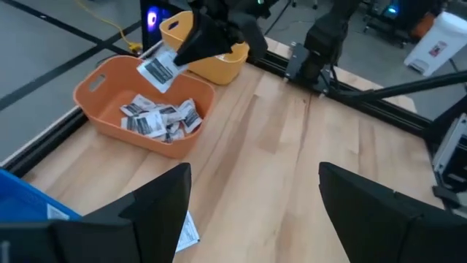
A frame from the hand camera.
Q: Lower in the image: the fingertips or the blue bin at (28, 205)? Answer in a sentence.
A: The blue bin at (28, 205) is lower in the image.
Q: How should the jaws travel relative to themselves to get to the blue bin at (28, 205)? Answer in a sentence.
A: I'd say 287 mm to the left, 141 mm down and 163 mm forward.
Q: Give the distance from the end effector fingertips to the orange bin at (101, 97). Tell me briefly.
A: 406 mm in a straight line.
